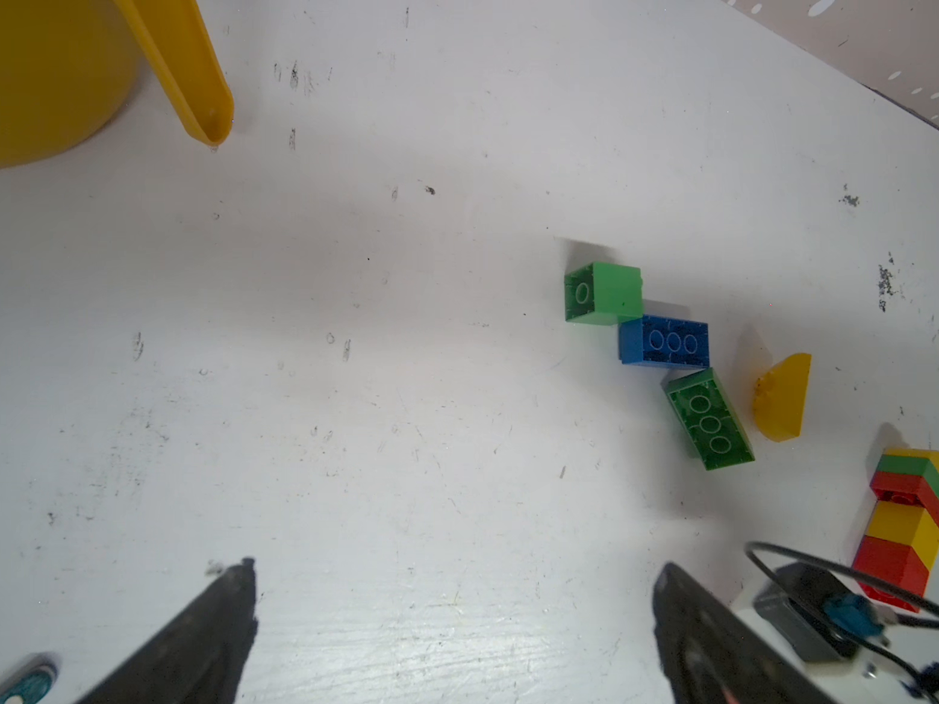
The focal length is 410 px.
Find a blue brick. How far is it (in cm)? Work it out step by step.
Location: (656, 339)
Opposite edges: (662, 366), (667, 318)
Size in the image = √((667 - 662)² + (366 - 318)²) = 48 px
Real size ≈ 3.3 cm
Distance = focal length × real size / size in the image = 410 × 3.3 / 48 = 28.2 cm
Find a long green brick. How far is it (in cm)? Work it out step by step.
Location: (701, 404)
Opposite edges: (686, 376), (733, 464)
Size in the image = √((733 - 686)² + (464 - 376)²) = 100 px
Real size ≈ 7.0 cm
Distance = focal length × real size / size in the image = 410 × 7.0 / 100 = 28.7 cm
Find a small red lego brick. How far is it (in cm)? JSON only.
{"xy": [889, 560], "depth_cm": 34.5}
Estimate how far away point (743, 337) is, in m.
0.344
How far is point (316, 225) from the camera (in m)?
0.232
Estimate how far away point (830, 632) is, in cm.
19.6
